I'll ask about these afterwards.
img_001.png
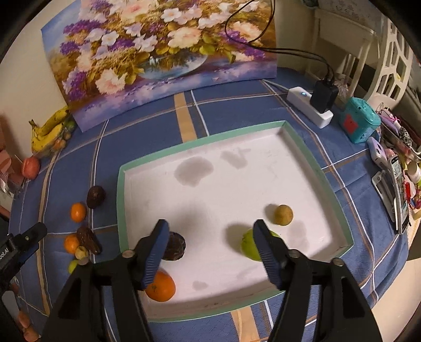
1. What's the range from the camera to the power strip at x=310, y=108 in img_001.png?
268 mm.
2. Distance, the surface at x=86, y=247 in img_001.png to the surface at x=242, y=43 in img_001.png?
524 mm.
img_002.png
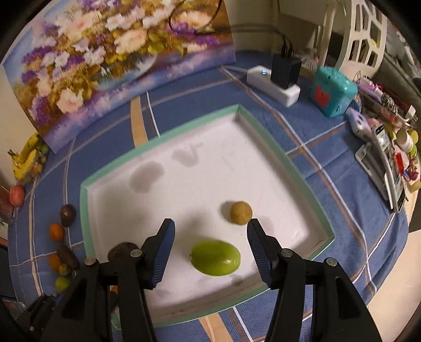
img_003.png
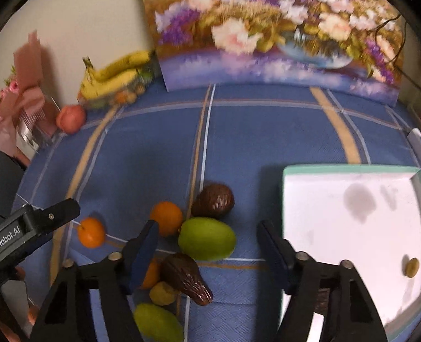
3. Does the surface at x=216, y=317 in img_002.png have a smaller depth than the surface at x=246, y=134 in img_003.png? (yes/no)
Yes.
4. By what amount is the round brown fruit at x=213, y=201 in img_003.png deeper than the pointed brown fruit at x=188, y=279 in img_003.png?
32 mm.
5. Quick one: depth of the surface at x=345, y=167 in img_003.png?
141 mm.
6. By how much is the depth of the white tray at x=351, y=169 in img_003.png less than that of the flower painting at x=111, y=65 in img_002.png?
99 mm.
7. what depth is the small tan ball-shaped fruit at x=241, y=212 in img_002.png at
166 mm.
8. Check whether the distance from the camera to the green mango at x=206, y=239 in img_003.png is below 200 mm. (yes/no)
Yes.
